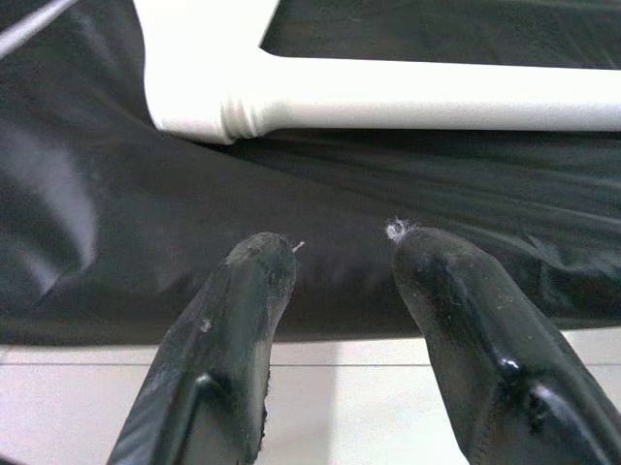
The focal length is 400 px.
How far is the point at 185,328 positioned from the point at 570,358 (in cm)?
6.0

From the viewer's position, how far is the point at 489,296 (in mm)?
64

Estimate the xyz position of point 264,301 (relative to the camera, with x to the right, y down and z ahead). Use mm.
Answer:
(-9, 13, 73)

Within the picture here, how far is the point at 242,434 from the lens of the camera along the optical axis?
0.065 metres

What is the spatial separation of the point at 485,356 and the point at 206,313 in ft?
0.145

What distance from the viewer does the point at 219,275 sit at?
0.074 m

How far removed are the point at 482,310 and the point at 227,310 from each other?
4.1cm

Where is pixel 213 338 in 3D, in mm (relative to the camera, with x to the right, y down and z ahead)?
(-16, 17, 61)

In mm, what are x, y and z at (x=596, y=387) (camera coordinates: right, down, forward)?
(41, 23, 57)

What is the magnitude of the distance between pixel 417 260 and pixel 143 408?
5.8 centimetres

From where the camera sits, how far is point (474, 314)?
6.3 cm

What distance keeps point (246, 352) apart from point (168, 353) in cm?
1.2

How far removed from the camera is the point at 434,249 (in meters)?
0.080

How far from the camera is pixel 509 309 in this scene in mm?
63

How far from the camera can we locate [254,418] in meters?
0.068

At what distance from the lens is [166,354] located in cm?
6.2

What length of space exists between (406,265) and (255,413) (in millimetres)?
46

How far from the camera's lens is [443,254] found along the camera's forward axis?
7.6 cm
